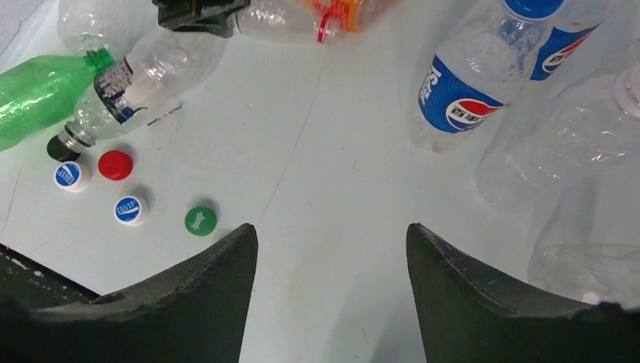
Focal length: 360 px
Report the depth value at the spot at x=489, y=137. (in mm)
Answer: ~392 mm.
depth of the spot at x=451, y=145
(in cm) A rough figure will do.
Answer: ~36 cm.
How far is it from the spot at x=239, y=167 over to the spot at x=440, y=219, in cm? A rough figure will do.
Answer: ~22 cm.
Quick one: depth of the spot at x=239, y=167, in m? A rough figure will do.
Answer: ~0.39 m.
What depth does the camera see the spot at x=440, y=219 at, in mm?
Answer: ~376 mm.
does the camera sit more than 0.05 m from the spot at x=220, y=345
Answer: Yes.
